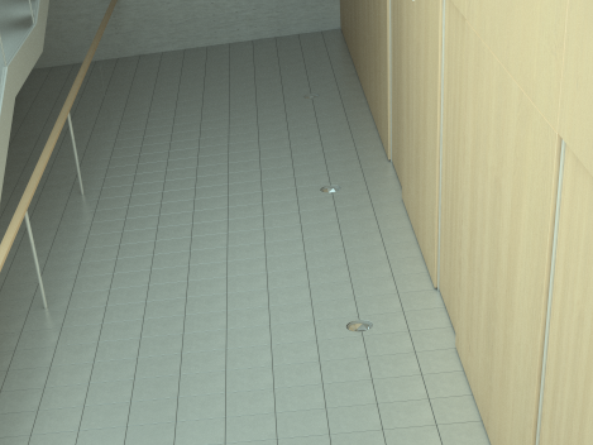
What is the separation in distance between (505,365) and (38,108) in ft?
32.9

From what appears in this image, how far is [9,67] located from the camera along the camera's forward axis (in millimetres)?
9094

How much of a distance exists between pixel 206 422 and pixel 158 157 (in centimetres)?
572

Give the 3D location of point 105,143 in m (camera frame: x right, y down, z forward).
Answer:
(-2.17, -0.87, 12.86)

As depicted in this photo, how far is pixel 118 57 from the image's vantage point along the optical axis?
1672 centimetres

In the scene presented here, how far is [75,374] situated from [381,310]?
7.52ft

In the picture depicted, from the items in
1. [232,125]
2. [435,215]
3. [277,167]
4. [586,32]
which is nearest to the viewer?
[586,32]

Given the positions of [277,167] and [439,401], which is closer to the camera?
[439,401]

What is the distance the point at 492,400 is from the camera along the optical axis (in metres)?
6.28

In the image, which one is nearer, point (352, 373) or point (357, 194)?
point (352, 373)

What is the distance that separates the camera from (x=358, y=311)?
820 centimetres

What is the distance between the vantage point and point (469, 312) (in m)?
6.95

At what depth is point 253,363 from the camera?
298 inches

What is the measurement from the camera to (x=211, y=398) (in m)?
7.15

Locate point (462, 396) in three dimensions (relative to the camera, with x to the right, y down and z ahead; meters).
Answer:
(1.05, 1.07, 6.93)

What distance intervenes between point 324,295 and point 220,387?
152cm

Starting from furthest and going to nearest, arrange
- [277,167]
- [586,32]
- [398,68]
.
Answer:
[277,167]
[398,68]
[586,32]

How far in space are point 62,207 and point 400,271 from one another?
3825 millimetres

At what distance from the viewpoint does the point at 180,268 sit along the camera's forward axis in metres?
9.27

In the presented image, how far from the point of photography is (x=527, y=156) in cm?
534

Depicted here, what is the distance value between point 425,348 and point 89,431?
237cm

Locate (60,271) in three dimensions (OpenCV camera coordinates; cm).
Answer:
(-203, 38, 946)

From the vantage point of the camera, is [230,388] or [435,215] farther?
[435,215]
